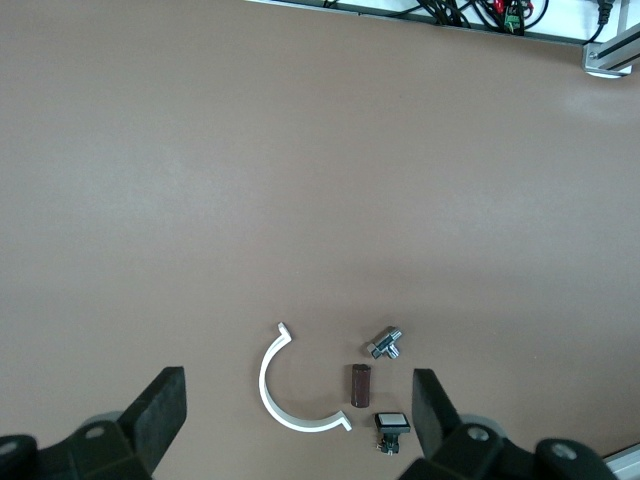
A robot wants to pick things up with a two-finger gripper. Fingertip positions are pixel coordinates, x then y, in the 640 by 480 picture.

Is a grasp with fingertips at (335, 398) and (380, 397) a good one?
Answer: Yes

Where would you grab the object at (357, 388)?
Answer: [[345, 383], [373, 383]]

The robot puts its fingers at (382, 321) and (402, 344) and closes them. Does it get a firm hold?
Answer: Yes

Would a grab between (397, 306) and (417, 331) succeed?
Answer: No

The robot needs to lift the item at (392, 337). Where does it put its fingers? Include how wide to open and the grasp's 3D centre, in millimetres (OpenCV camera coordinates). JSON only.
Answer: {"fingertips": [[377, 330], [396, 359]], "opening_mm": 57, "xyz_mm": [102, 162, 619]}

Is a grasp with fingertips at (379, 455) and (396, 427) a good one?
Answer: No

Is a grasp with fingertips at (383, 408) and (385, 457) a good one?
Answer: Yes

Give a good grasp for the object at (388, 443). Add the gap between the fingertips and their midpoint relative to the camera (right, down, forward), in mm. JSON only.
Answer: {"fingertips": [[381, 406], [396, 456]], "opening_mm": 88, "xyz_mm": [106, 303, 623]}

